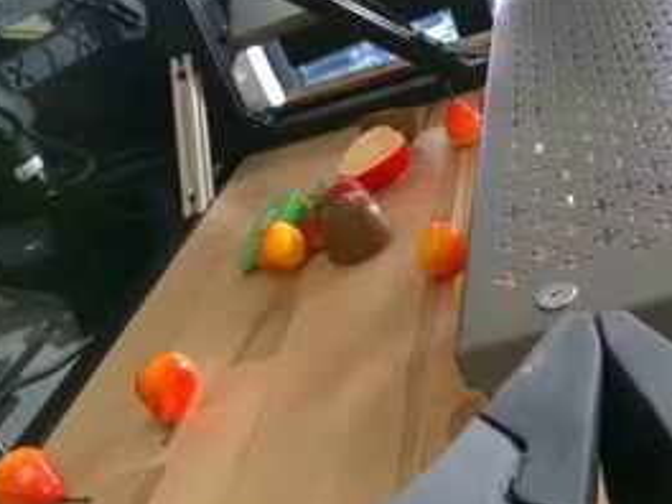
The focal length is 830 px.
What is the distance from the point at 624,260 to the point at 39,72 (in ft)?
2.78

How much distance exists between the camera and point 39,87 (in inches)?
36.52

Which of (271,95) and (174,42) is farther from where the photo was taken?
(271,95)

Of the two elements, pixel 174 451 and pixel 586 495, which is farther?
pixel 174 451

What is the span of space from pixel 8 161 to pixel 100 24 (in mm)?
165

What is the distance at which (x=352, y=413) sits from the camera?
0.41 meters

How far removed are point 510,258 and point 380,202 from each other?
0.41 metres

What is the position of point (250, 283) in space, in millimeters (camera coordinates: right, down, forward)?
(-53, 21, 587)

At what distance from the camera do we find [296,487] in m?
0.38

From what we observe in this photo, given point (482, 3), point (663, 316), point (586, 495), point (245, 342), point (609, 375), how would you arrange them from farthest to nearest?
point (482, 3)
point (245, 342)
point (663, 316)
point (609, 375)
point (586, 495)

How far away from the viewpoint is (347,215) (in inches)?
21.95

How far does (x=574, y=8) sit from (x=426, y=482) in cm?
33.0

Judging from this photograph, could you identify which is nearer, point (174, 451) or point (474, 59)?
point (174, 451)

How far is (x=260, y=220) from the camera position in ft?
1.99

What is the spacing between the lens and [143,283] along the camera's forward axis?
66.4 cm

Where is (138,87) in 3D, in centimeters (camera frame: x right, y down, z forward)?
(-19.4, -16.9, 90.2)

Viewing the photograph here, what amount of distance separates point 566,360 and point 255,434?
359 millimetres

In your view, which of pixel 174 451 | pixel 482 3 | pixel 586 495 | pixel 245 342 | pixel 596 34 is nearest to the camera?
pixel 586 495

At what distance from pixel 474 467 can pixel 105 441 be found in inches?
17.55

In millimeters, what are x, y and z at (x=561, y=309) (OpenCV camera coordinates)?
(48, 12, 171)

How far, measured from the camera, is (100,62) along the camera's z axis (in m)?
0.91

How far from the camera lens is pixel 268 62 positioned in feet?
3.46

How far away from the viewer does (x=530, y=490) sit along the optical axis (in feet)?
0.20
